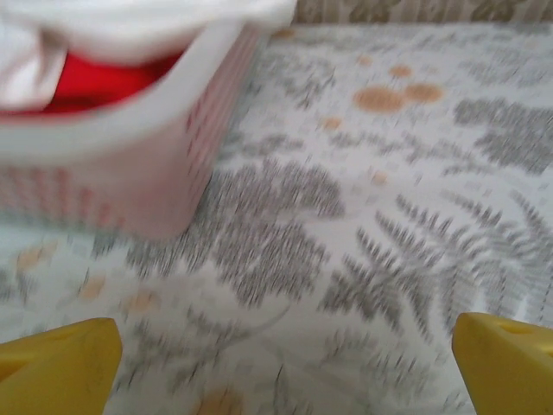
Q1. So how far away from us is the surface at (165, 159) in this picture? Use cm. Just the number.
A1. 12.4

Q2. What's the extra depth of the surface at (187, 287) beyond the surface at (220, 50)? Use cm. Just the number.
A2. 4.9

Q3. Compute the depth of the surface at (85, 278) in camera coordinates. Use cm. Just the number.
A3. 18.0

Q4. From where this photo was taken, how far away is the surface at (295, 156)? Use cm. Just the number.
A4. 23.8

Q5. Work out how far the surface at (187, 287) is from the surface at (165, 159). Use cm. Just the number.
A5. 7.8

